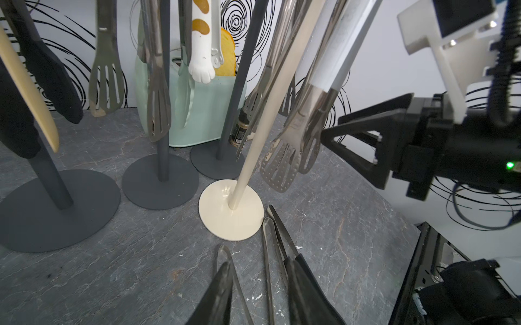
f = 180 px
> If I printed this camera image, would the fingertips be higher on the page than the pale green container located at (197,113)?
no
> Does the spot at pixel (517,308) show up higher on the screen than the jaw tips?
no
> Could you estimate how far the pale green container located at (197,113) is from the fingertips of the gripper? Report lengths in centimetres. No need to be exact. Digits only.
37
